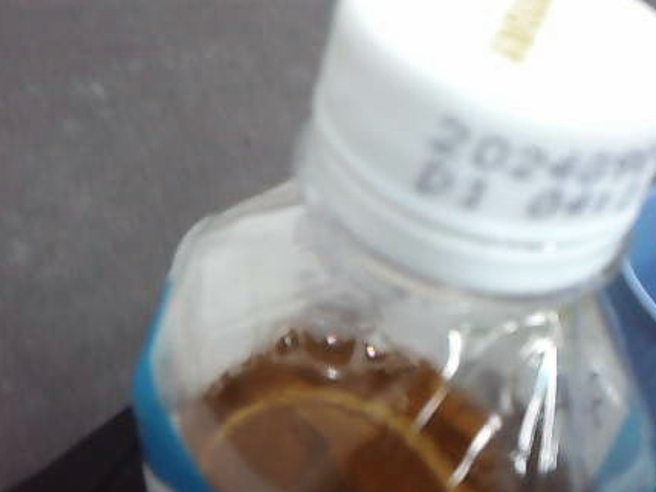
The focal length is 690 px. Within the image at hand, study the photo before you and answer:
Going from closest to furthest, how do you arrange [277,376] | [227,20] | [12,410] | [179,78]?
[277,376], [12,410], [179,78], [227,20]

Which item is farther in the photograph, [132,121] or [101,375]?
[132,121]

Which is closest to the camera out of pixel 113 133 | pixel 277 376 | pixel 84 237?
pixel 277 376

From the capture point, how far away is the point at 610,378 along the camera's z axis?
15.3 cm

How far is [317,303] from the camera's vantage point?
0.553ft

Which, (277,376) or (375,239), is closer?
(277,376)

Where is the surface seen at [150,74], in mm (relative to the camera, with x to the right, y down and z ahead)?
(-103, -100, 403)

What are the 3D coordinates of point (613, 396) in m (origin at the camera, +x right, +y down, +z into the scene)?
(0.063, 0.033, 0.154)

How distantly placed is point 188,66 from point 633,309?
0.31m

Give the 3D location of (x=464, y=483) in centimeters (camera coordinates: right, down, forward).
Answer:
(1.4, 2.5, 7.3)

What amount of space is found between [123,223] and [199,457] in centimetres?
25.2

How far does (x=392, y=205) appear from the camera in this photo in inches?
8.66

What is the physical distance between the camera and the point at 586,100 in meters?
0.24

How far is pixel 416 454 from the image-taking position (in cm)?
7.2

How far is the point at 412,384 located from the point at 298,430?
66mm

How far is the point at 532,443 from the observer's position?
9.3 cm

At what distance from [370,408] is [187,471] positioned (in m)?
0.02

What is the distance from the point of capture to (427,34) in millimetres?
244

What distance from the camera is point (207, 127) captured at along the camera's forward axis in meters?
0.38

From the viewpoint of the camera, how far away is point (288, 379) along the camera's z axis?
8.0cm

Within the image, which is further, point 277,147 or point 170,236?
point 277,147

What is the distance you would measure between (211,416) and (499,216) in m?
0.14

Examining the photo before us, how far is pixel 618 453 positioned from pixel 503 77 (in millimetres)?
172
